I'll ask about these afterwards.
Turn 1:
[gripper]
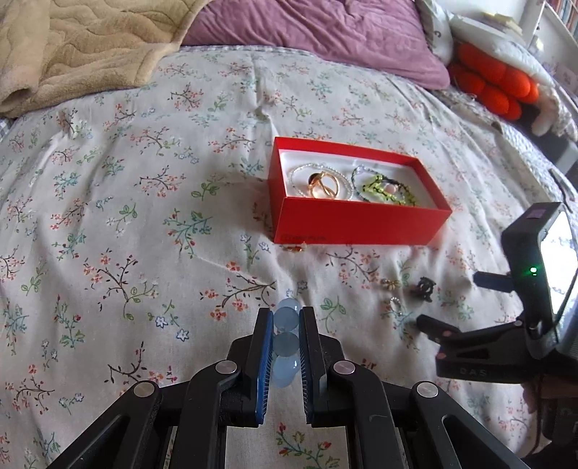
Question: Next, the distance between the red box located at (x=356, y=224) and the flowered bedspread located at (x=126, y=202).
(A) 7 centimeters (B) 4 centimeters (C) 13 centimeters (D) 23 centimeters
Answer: D

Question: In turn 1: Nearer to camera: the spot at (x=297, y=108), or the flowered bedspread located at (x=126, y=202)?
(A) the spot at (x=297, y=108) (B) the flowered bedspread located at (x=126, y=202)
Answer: B

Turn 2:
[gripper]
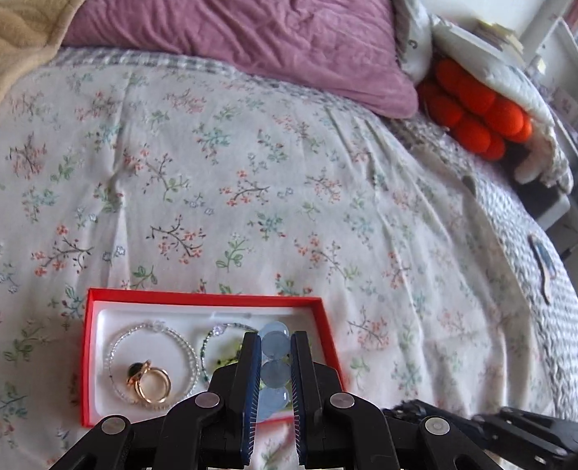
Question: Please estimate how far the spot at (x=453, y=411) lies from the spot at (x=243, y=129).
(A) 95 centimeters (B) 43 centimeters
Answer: B

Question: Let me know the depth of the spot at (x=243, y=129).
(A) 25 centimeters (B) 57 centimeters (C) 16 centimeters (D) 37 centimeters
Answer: D

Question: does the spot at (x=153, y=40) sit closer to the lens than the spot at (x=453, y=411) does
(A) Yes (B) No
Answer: B

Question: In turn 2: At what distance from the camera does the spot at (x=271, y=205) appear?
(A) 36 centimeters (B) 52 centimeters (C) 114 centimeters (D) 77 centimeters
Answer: A

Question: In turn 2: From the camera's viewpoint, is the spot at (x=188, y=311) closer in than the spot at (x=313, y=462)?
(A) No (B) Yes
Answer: A

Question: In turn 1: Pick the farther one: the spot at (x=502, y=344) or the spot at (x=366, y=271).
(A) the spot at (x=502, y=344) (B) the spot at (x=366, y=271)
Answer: B

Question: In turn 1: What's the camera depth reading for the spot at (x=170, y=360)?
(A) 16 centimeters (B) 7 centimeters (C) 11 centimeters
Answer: A

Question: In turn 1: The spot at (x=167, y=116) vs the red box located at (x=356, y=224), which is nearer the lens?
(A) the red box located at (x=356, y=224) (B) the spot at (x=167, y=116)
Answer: A

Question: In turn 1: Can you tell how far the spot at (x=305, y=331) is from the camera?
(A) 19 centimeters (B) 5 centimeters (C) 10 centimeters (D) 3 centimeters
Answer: C

